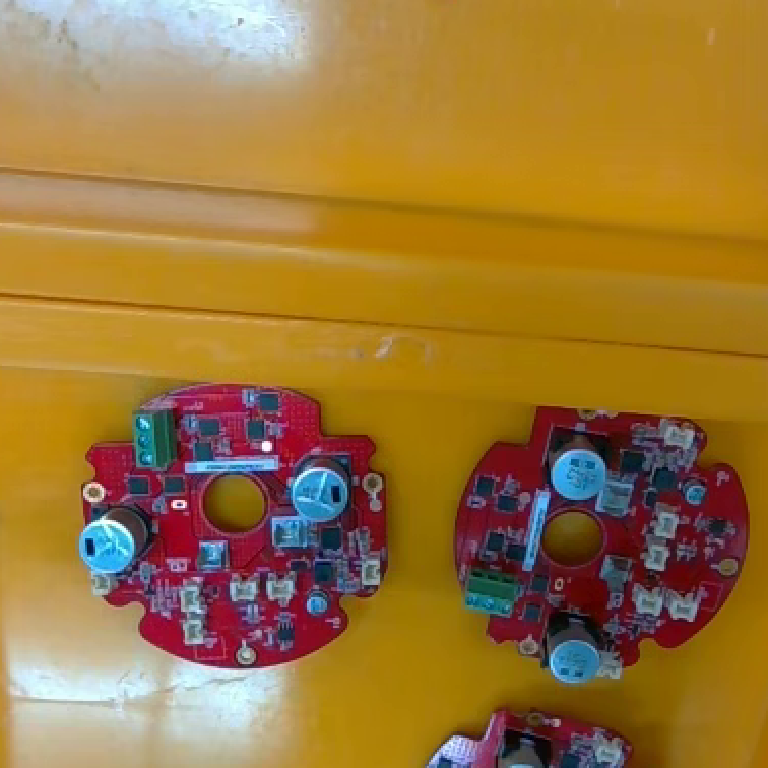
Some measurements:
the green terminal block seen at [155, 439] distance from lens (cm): 23.0
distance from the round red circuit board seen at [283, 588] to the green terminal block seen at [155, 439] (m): 0.060
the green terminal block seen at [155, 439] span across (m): 0.011
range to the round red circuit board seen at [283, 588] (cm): 24.9
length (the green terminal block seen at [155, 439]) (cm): 1.7
